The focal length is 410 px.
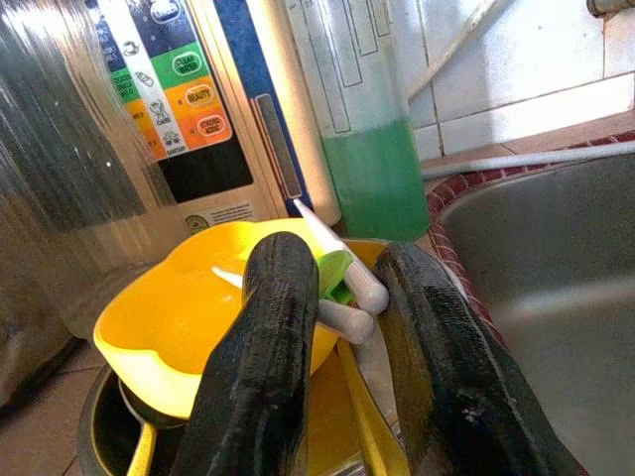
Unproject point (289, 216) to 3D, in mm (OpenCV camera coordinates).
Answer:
(-22, -16, 286)

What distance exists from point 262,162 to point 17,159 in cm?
14.1

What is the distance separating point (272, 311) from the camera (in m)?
0.068

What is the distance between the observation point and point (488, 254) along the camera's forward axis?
0.369 m

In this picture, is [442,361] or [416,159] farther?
[416,159]

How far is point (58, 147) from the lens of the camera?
0.791ft

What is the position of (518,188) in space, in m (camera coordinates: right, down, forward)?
(0.177, -0.045, 0.359)

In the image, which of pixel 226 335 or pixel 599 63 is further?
pixel 599 63

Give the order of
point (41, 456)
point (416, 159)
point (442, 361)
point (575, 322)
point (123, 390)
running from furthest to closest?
point (575, 322), point (416, 159), point (41, 456), point (123, 390), point (442, 361)

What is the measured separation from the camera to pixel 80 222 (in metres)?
0.272

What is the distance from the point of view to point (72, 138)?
0.803 ft

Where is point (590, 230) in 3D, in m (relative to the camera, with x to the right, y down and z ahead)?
(0.249, -0.008, 0.369)

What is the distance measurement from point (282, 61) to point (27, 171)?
6.47 inches

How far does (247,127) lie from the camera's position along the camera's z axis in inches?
10.27

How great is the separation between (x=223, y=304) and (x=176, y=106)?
0.134 meters

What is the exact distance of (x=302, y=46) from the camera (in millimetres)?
240

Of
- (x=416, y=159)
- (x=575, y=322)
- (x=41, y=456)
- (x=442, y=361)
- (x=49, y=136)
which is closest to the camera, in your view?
(x=442, y=361)

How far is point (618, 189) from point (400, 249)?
359mm

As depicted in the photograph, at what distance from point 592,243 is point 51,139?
17.33 inches

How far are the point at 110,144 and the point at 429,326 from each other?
261 mm

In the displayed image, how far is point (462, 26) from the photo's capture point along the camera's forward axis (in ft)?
1.269

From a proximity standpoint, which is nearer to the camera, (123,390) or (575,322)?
(123,390)

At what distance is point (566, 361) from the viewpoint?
0.346m
